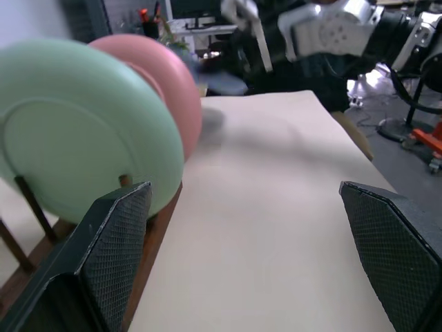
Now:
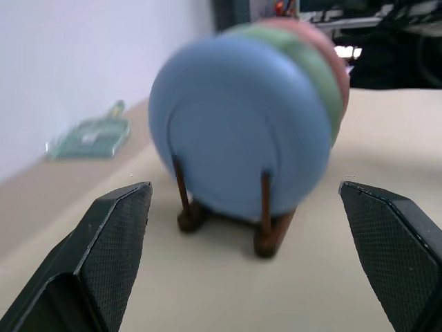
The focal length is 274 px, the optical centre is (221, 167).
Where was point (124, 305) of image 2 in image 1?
on the gripper
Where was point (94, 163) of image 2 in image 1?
out of view
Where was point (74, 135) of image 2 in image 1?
out of view
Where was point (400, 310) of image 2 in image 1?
on the gripper
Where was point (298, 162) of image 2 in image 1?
hidden
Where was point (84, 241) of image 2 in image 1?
on the gripper
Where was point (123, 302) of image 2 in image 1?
on the gripper
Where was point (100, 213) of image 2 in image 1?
on the gripper
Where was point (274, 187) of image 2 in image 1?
hidden
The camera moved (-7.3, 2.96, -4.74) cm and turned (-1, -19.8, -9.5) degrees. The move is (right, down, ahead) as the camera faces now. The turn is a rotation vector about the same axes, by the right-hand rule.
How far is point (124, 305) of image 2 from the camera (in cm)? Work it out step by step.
Match in image 1: it moves with the camera, so can't triangulate
Estimated depth ≈ 7.4 cm
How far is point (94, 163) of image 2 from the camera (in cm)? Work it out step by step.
Match in image 1: out of view, so can't triangulate
Estimated depth ≈ 48.7 cm
